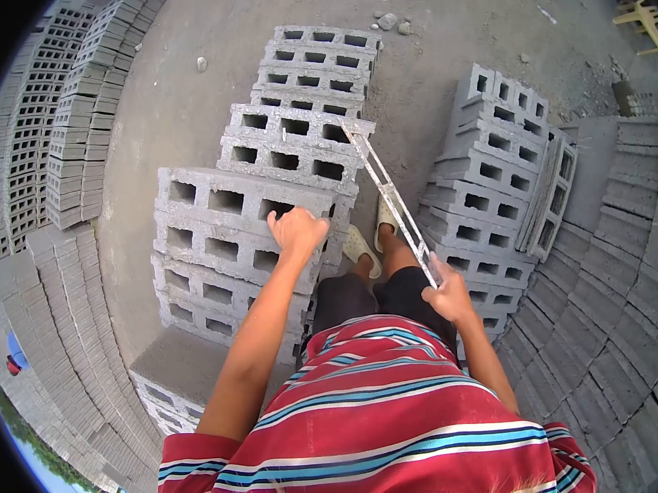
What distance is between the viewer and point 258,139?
24.32 inches

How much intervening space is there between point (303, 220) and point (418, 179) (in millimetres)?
818

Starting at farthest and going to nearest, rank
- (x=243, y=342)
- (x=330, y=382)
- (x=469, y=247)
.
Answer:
1. (x=469, y=247)
2. (x=243, y=342)
3. (x=330, y=382)

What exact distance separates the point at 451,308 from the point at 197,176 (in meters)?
0.52

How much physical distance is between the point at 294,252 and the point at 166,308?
46.0cm

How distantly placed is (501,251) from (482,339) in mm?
499

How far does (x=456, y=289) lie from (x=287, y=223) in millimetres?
291

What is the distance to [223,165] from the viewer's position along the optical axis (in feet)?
2.12

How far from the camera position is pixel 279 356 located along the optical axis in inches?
22.11

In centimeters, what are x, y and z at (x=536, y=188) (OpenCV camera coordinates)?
(65.6, -19.3, 59.1)

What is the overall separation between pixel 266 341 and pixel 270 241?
0.21 metres

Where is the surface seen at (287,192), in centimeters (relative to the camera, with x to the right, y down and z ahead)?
(-7.5, -9.6, 43.9)

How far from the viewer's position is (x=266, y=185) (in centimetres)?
44.3

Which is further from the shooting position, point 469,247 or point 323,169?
point 323,169

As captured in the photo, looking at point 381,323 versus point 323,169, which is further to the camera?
point 323,169

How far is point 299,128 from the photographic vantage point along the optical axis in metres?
0.60

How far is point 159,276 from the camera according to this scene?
524 millimetres

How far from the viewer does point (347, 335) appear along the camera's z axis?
1.280ft

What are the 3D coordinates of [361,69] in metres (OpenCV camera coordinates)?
(0.096, -0.607, 0.705)

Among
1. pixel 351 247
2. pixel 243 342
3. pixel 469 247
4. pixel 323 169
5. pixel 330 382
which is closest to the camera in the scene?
pixel 330 382

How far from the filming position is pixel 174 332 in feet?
1.84

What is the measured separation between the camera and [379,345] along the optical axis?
0.976 feet
